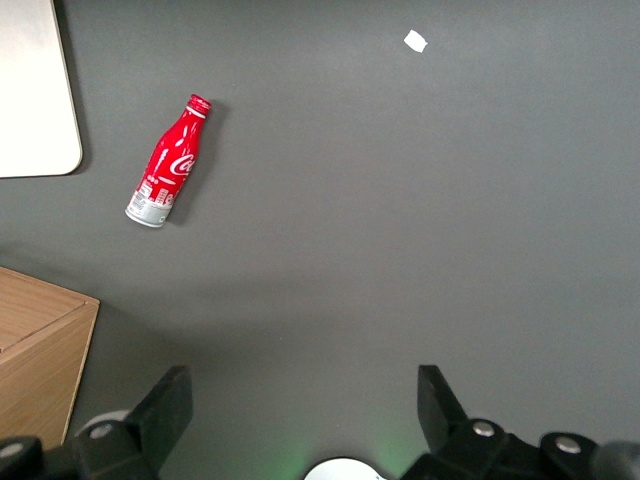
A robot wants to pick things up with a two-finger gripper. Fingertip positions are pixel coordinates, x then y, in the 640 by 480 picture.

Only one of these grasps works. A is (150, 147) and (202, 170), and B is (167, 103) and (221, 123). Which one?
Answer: A

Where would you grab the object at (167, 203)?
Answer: [[151, 148], [198, 174]]

